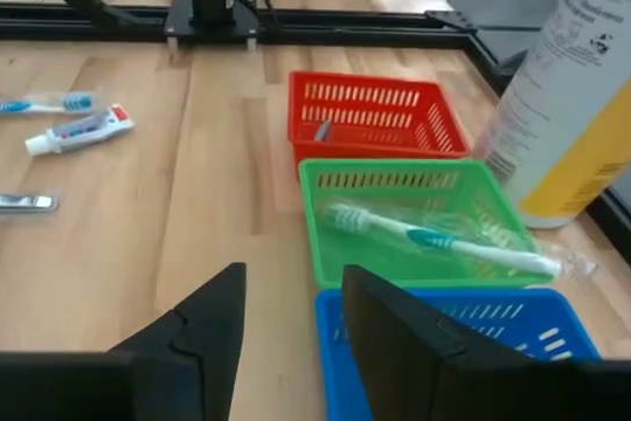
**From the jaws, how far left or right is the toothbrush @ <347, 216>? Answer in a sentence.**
Measured sideways from the fingers, the position of the toothbrush @ <347, 216> is 0.054 m right.

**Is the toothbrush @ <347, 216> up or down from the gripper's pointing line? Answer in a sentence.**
For pointing at the toothbrush @ <347, 216>, the required vertical shift in the end effector's frame is down.

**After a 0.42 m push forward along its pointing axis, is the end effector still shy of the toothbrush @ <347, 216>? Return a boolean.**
false

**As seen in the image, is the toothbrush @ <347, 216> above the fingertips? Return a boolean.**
True.

